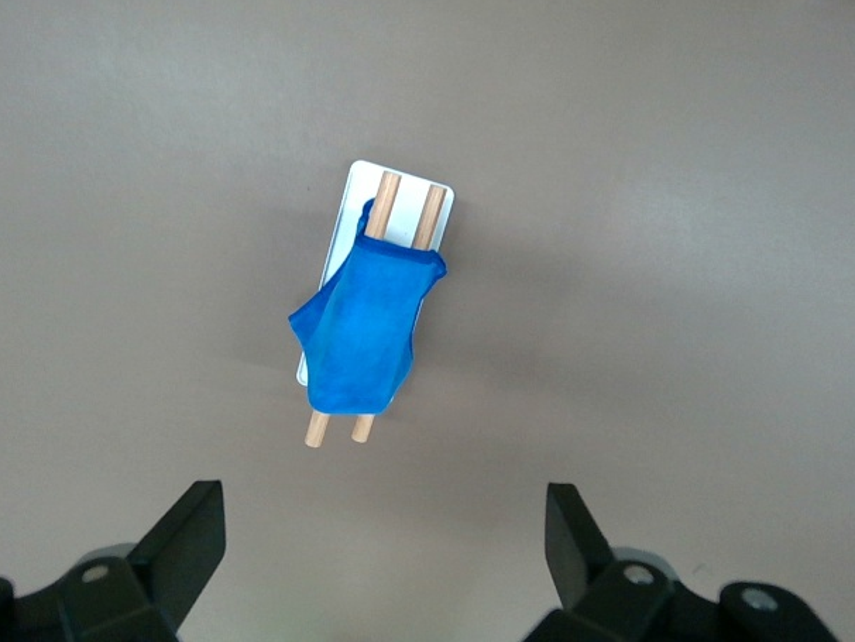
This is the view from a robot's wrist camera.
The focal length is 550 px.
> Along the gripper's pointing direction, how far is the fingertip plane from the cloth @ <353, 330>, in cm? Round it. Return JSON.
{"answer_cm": 28}
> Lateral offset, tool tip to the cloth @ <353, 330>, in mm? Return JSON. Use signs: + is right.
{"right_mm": -43}
